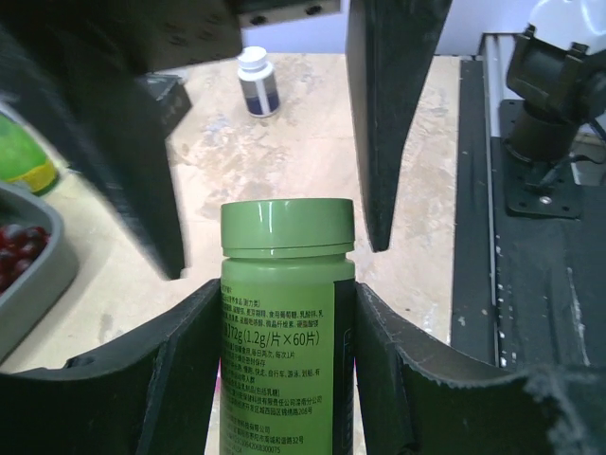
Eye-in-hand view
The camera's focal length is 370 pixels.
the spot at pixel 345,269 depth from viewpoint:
4.8in.
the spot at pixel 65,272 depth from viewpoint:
15.3in.
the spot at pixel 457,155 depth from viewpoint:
18.1in.
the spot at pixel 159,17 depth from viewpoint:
4.3in.
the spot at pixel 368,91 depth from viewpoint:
3.7in.
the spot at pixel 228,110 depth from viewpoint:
22.7in.
